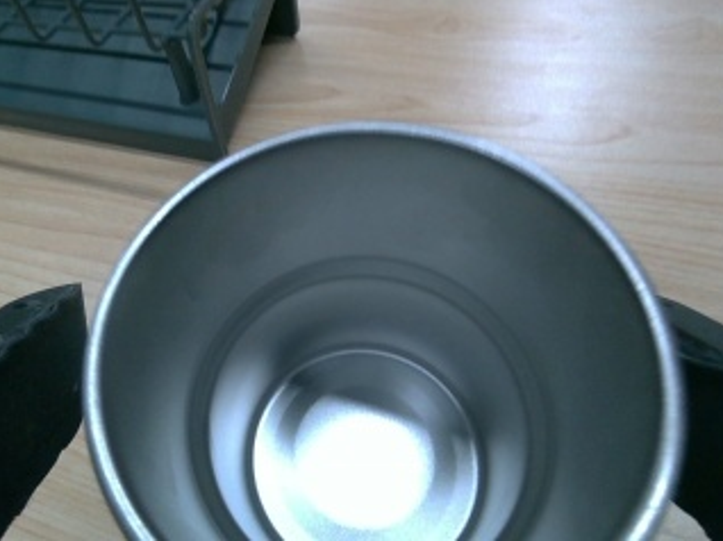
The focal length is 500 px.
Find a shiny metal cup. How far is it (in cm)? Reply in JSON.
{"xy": [383, 371], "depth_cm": 11.1}
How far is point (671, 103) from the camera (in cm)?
19.4
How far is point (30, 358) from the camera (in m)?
0.067
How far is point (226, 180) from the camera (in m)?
0.074
